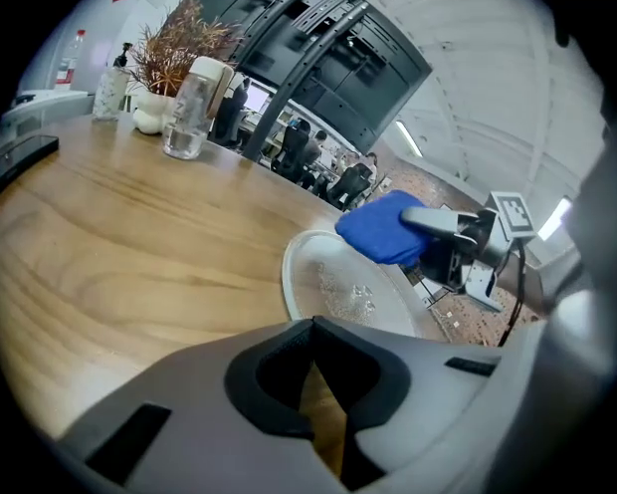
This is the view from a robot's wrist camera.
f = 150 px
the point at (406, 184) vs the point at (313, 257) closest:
point at (313, 257)
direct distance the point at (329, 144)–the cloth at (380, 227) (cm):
363.2
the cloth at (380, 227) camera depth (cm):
18.3
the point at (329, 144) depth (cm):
297.9
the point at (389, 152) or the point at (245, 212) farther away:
point at (389, 152)
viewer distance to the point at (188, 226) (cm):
12.0
